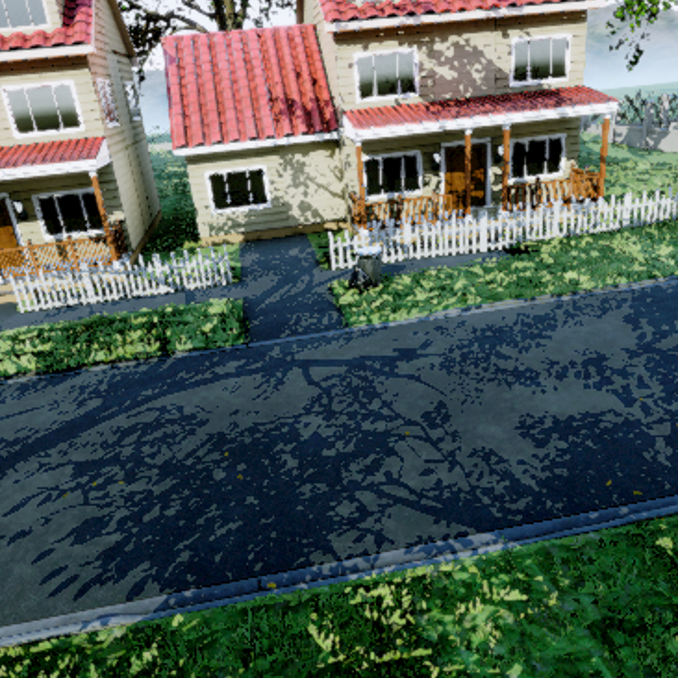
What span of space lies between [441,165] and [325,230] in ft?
14.7

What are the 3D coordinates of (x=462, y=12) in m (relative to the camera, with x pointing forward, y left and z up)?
(17.40, -3.64, 9.62)

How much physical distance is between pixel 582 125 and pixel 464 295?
30.2 meters

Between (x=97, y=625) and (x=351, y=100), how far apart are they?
1618 cm

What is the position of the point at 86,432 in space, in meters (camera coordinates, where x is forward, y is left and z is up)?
(9.87, 4.19, -1.55)

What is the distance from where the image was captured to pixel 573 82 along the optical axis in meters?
19.2

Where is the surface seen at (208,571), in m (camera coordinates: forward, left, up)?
(6.76, 1.48, -2.64)

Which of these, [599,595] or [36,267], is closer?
[599,595]

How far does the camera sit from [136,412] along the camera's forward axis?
10367mm

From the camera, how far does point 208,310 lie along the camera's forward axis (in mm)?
14239

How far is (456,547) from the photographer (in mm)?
6746

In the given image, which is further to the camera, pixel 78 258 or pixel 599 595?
pixel 78 258

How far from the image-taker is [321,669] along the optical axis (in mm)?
5417

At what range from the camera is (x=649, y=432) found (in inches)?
330

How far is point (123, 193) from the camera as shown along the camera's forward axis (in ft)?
61.6

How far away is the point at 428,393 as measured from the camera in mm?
9979

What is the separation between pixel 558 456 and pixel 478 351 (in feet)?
11.6

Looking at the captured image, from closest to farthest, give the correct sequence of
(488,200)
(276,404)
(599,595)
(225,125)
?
(599,595)
(276,404)
(225,125)
(488,200)

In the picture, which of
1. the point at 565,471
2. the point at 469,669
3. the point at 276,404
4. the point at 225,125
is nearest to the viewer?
the point at 469,669

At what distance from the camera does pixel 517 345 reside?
37.4 ft

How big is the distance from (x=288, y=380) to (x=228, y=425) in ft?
5.47

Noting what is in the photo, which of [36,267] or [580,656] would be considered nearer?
[580,656]

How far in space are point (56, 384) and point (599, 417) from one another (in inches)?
391
